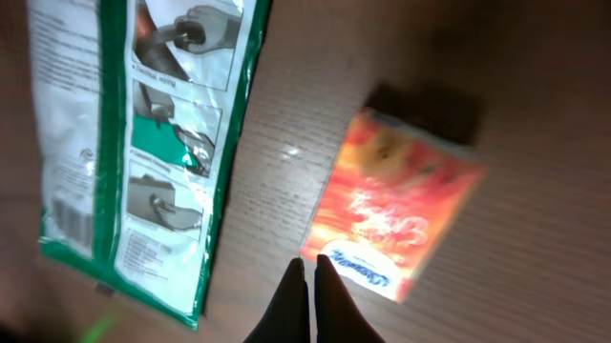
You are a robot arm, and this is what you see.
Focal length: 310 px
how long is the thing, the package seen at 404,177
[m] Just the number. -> 0.073
